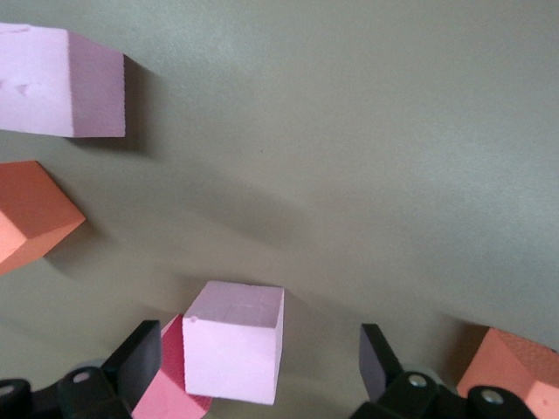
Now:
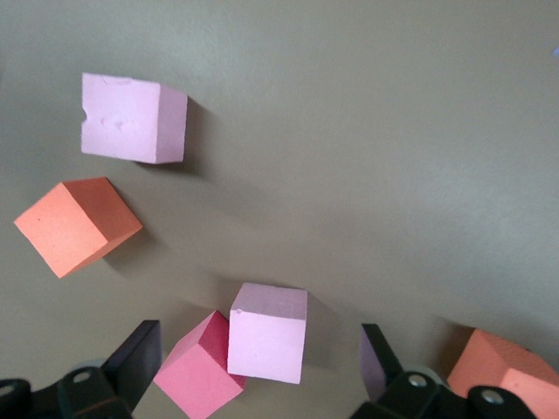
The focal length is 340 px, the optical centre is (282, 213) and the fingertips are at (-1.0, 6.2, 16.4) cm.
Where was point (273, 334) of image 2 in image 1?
[237, 345]
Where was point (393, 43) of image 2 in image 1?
out of view
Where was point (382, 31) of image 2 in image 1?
out of view
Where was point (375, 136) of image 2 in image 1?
[358, 94]
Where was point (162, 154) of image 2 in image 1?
[86, 125]
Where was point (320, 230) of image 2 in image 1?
[297, 215]
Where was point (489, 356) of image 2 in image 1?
[507, 360]
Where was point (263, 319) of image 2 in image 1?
[223, 328]
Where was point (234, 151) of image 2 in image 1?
[185, 121]
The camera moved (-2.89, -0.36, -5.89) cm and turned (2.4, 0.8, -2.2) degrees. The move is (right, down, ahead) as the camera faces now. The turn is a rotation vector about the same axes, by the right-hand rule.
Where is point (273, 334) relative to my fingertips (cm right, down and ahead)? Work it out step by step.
In image 1: (237, 345)
Lens distortion: small
With the camera's turn undone = (237, 345) rotated by (-2.4, -0.8, 2.2) degrees = (226, 360)
Parallax in x = 226 − 273 = -47 px
Pixels from centre = 226 − 282 = -56 px
Depth = (focal length × move right − pixels from centre × move ahead) ÷ parallax = (340 × (-2.89) − (-56) × (-5.89)) ÷ (-47) = (-982.6 − 329.84) ÷ (-47) = -1312.44 ÷ (-47) = 27.9 cm
Right of the camera = (x − centre x) × depth ÷ focal length = (273 − 282) × 27.9 ÷ 340 = -0.7 cm
Down from the camera = (y − centre y) × depth ÷ focal length = (334 − 213) × 27.9 ÷ 340 = 9.9 cm
Offset = (right, down, depth) − fingertips = (-0.7, 9.9, 27.9) − (-1.0, 6.2, 16.4) = (0.3, 3.7, 11.5) cm
If I closed now, would that point be between the fingertips? no
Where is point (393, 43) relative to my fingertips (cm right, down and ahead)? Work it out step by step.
In image 1: out of view, so can't triangulate
Depth ≈ 28.2 cm
Right of the camera ≈ 9.3 cm
Down from the camera ≈ -14.3 cm
Offset = (right, down, depth) − fingertips = (9.3, -14.3, 28.2) − (-1.0, 6.2, 16.4) = (10.3, -20.5, 11.8) cm
If I closed now, would that point be between the fingertips? no
